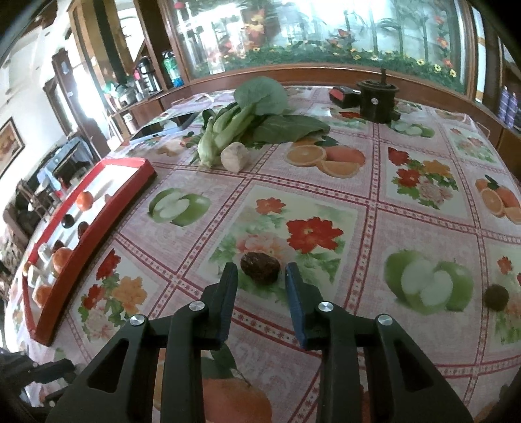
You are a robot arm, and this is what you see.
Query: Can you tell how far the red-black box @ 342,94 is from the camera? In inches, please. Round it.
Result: 11 in
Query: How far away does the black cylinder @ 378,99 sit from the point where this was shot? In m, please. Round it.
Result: 0.22 m
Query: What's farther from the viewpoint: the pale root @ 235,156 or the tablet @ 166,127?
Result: the tablet
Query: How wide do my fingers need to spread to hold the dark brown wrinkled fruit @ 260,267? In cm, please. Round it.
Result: 3 cm
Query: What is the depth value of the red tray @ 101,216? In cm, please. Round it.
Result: 17 cm
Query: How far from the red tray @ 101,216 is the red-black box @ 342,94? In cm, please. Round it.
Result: 40 cm
